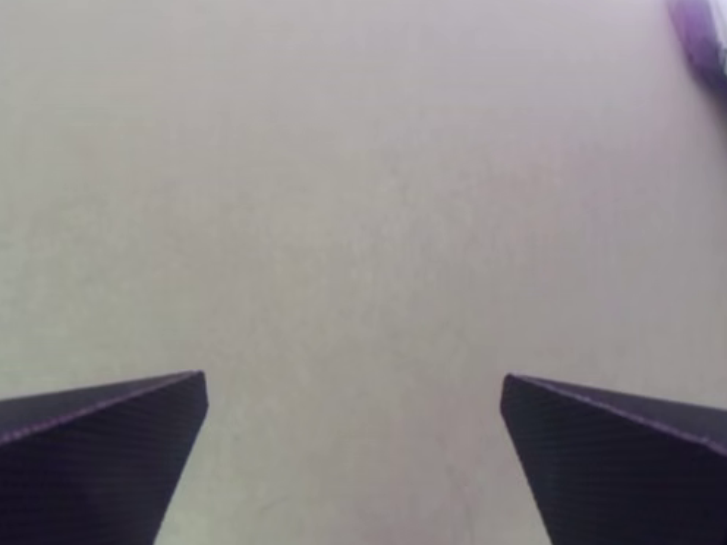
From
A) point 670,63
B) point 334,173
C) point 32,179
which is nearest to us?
point 32,179

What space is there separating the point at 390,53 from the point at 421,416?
23.2 cm

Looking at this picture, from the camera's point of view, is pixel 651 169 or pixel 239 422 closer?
pixel 239 422

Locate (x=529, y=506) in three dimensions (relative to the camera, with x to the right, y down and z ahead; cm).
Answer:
(11.2, 15.7, 30.0)

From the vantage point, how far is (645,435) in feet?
0.203

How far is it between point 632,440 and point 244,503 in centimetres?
21.2

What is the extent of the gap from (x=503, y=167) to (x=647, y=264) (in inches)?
6.92

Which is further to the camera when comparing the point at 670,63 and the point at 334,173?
the point at 670,63

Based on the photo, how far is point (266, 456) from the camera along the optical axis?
9.40 inches

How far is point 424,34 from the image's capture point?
33.3 centimetres

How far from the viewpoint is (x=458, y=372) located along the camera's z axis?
0.963ft

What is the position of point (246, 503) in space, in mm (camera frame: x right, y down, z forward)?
(-58, 116, 230)

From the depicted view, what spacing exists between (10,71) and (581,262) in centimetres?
39.9

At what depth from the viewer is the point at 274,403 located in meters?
0.246

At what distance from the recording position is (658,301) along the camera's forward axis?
1.296 ft

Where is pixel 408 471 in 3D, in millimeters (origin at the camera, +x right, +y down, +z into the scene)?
(25, 112, 269)

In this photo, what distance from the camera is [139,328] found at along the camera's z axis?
22.5cm

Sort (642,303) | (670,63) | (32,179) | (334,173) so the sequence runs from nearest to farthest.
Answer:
(32,179) → (334,173) → (642,303) → (670,63)

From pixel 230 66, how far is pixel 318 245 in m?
0.116

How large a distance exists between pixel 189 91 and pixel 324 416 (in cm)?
19.1

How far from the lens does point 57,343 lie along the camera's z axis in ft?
0.676

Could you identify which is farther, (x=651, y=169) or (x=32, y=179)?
(x=651, y=169)

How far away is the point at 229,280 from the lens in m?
0.247
